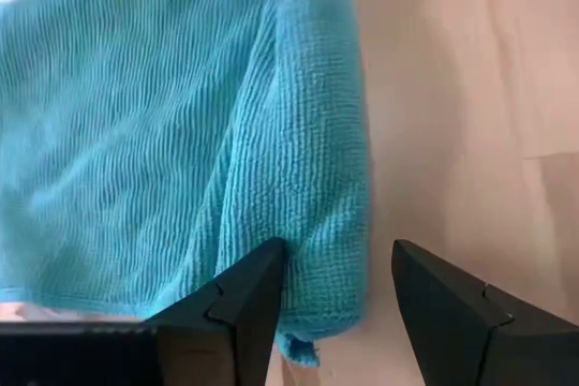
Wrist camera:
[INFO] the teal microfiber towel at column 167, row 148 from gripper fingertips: 3.4 inches
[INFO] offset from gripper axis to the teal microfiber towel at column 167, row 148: 2.8 inches to the left, 1.0 inches up
